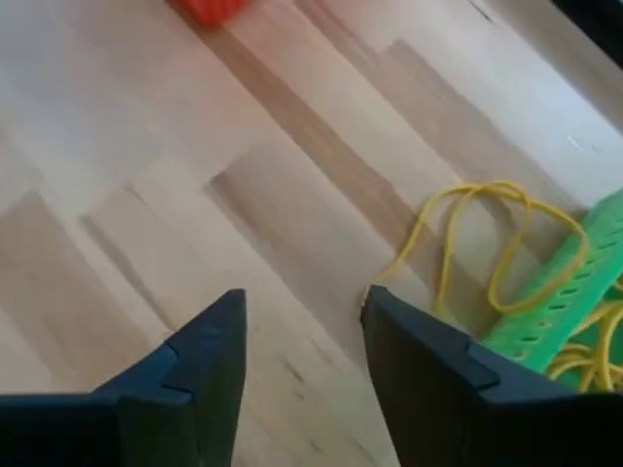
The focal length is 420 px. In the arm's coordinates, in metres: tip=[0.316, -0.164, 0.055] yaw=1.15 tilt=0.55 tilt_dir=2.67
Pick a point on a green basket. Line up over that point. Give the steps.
Green basket: pixel (528, 336)
Where the gripper would land: (292, 308)
Gap right in the image ≈ 0.072 m
Gap up in the image ≈ -0.009 m
Image right, in the arm's axes = (cos(yaw), sin(yaw)) = (cos(1.15), sin(1.15)) = (0.408, 0.913)
Image up, in the arm's axes = (-sin(yaw), cos(yaw)) = (-0.913, 0.408)
Move = gap right × image right + gap up × image up = 0.072 × (0.408, 0.913) + (-0.009) × (-0.913, 0.408) = (0.038, 0.062) m
Goal = tip + move = (0.316, -0.164) + (0.038, 0.062) = (0.354, -0.102) m
Length of the move = √(0.038² + 0.062²) = 0.073 m
Lined up before the move (within 0.02 m)? 0.073 ≥ 0.02, so no
